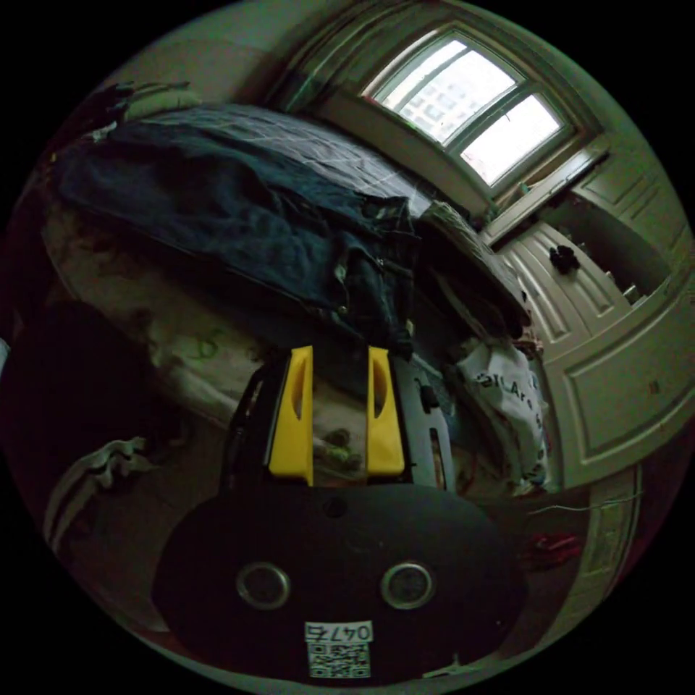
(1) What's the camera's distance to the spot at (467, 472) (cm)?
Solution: 48.0 centimeters
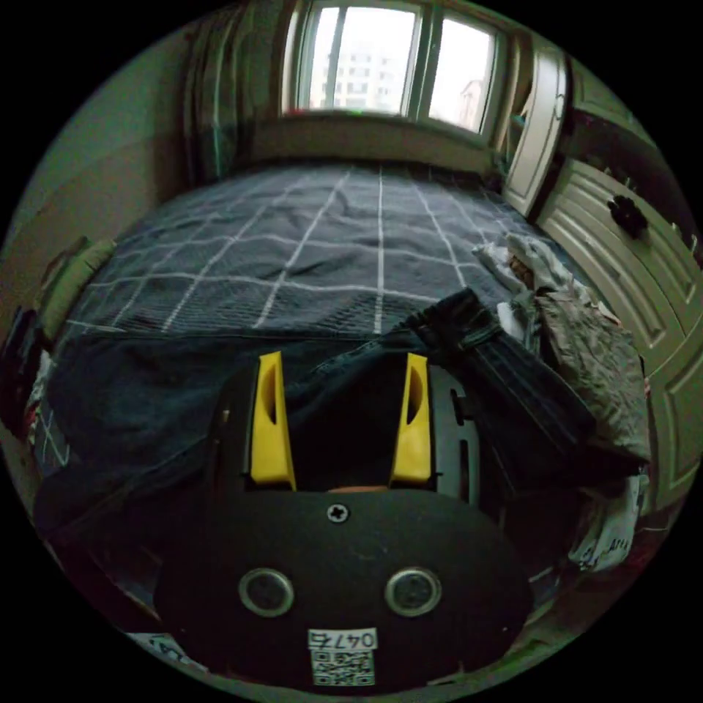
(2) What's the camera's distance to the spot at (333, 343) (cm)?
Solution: 47.9 centimeters
